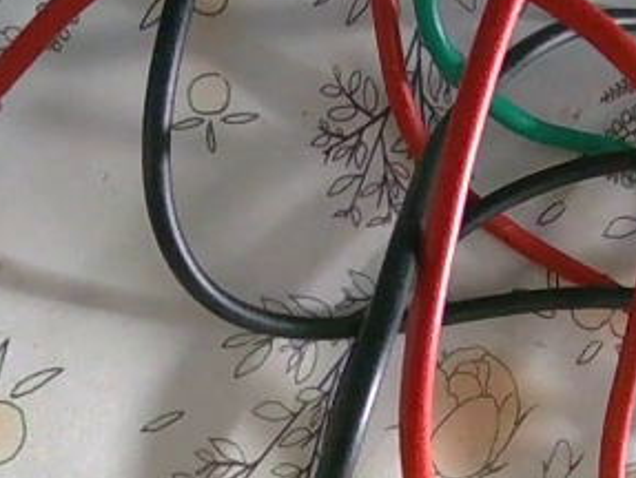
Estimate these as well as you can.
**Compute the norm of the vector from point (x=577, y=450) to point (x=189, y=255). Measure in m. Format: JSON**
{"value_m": 0.06}

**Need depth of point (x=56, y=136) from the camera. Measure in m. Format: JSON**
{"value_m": 0.11}

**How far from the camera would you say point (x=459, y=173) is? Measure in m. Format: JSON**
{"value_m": 0.08}

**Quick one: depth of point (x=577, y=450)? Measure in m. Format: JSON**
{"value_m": 0.13}

